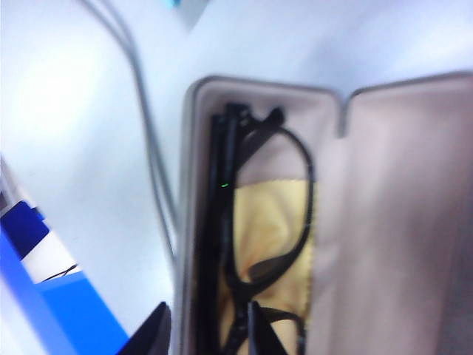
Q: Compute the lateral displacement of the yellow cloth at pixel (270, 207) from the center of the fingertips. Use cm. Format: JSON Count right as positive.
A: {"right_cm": 2.1}
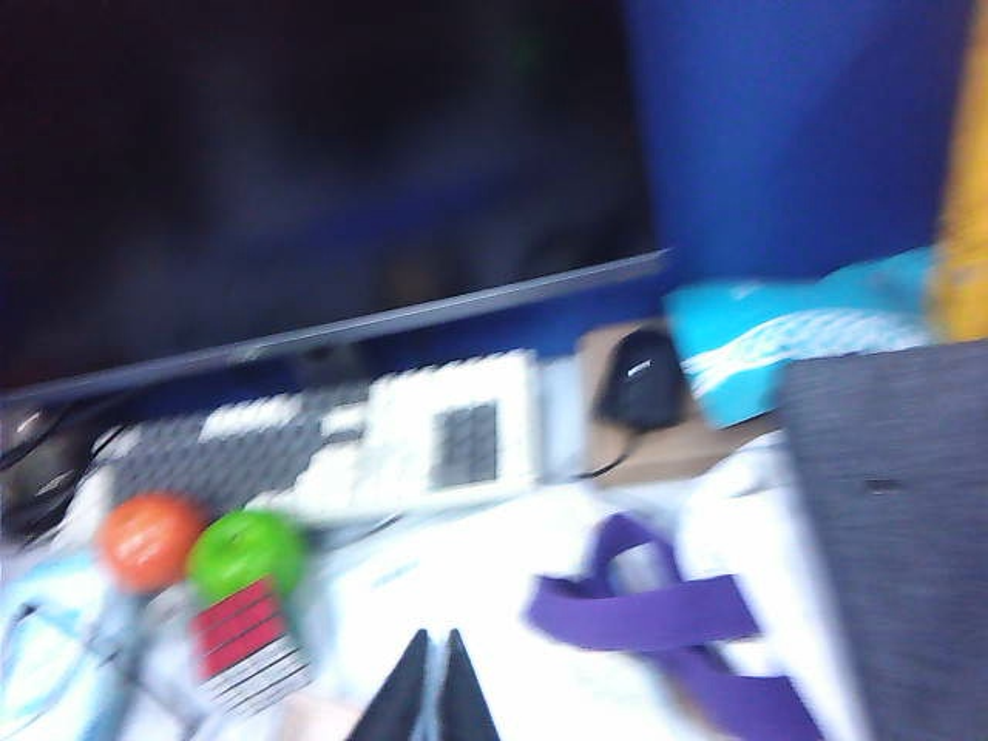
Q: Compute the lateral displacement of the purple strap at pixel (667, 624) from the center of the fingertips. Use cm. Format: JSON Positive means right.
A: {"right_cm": 9.3}
